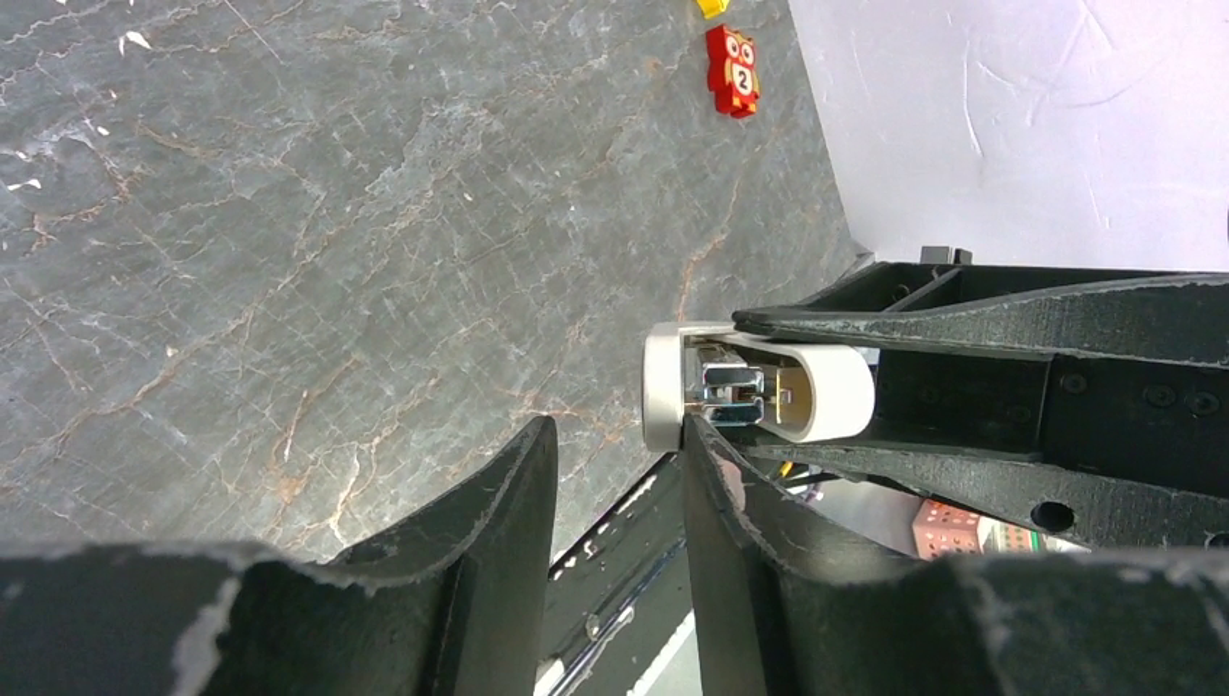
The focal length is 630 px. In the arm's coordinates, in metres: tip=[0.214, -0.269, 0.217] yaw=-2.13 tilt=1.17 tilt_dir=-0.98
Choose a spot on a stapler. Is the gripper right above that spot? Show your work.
Stapler: at (757, 383)
Where the gripper would land: (314, 427)
Offset right in the picture ≈ 0.024 m
Offset up in the picture ≈ 0.010 m
Picture right, in the arm's axes = (cos(yaw), sin(yaw)) = (cos(-2.13), sin(-2.13)) = (-0.531, -0.848)
Picture up, in the arm's axes = (-sin(yaw), cos(yaw)) = (0.848, -0.531)
Move = offset right × picture right + offset up × picture up = 0.024 × (-0.531, -0.848) + 0.010 × (0.848, -0.531) = (-0.004, -0.026) m
Goal = tip + move = (0.214, -0.269) + (-0.004, -0.026) = (0.210, -0.295) m
Distance to move = √((-0.004)² + (-0.026)²) = 0.026 m
Lined up (within 0.02 m)? 0.026 ≥ 0.02, so no
